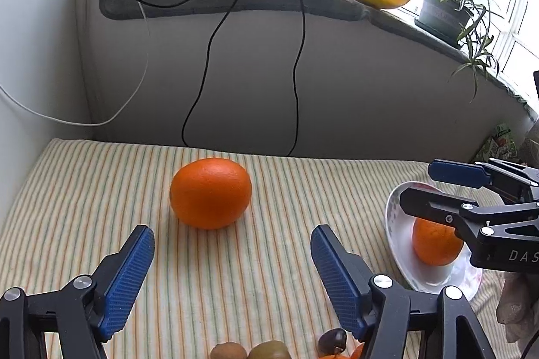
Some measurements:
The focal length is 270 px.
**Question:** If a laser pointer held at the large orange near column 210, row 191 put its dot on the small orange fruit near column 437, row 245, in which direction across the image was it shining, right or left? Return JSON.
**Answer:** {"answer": "right"}

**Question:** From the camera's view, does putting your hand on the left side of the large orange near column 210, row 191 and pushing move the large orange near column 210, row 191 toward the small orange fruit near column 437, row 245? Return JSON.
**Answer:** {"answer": "yes"}

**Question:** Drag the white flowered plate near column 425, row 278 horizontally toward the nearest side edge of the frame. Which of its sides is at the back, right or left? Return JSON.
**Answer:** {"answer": "left"}

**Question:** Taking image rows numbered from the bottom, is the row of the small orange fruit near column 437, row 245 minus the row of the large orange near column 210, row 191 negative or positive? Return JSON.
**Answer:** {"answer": "negative"}

